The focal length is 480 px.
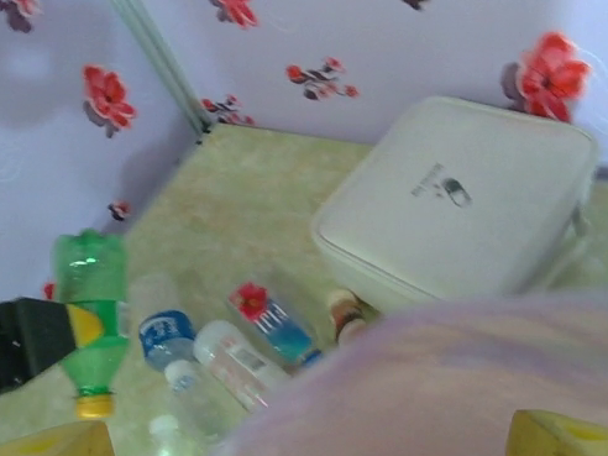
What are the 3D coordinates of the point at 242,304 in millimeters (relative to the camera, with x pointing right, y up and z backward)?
(-70, -88, -548)

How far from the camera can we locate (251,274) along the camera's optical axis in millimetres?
646

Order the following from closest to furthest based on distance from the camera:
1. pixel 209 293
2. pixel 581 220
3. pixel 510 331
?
pixel 510 331 < pixel 581 220 < pixel 209 293

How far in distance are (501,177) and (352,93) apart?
0.273 meters

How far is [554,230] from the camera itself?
1.486ft

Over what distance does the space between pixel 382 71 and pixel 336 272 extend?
276 mm

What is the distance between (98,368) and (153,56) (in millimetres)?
602

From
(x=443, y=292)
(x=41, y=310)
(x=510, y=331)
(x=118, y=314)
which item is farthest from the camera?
(x=443, y=292)

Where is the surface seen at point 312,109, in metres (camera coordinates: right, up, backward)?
(0.012, 0.185, -0.762)

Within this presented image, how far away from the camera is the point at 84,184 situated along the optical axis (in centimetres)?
78.7

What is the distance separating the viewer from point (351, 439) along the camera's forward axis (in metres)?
0.250

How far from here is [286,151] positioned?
0.783 meters

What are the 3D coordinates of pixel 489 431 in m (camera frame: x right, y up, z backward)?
(0.115, -0.126, -0.291)

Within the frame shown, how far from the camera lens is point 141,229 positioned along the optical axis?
77.9 centimetres

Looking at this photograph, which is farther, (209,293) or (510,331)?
(209,293)

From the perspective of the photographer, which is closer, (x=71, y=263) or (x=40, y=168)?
(x=71, y=263)

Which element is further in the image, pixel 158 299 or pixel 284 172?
pixel 284 172

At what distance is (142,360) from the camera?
61.4cm

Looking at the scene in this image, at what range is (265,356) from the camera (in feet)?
1.692

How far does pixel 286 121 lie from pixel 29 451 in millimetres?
774

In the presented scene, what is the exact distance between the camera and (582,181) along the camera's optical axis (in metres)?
0.470

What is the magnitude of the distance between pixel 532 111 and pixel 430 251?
0.236 meters

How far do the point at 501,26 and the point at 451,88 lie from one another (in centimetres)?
10.1
